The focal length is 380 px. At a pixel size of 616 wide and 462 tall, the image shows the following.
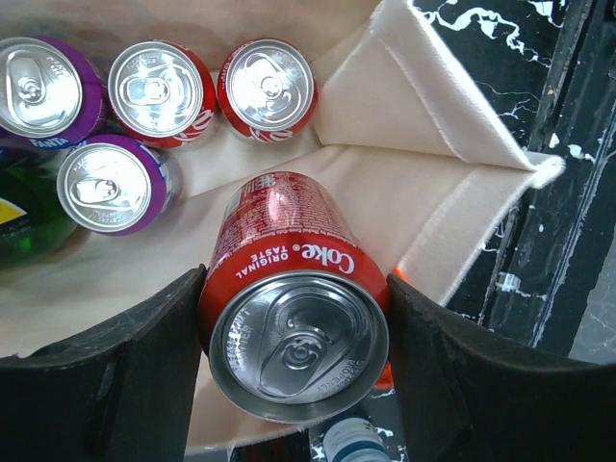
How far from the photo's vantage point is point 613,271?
44.4 centimetres

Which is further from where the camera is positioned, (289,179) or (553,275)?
(553,275)

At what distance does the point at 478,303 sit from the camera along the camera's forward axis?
16.71 inches

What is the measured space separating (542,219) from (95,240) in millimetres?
451

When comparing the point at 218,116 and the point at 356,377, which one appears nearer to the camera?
the point at 356,377

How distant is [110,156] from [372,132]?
0.512 feet

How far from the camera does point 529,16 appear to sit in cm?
36.6

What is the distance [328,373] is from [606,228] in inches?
18.43

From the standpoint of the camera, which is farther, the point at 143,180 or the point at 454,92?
the point at 143,180

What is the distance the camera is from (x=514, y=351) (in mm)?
74

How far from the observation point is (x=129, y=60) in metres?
0.217

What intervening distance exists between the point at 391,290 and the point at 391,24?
0.092 metres

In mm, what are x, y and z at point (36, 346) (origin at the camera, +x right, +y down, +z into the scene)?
(-137, 58, 193)

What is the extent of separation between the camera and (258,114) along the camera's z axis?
235 mm

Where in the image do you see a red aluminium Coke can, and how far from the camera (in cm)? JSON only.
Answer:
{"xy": [290, 290], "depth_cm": 10.4}

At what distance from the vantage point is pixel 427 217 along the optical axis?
156 millimetres

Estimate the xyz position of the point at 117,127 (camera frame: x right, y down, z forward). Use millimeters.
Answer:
(-122, -71, 250)

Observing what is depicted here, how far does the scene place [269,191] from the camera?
0.160m
